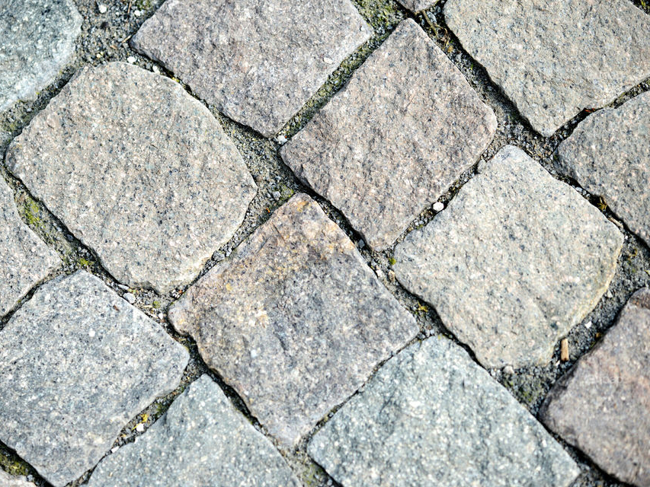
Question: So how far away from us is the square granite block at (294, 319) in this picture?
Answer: approximately 0.440 m

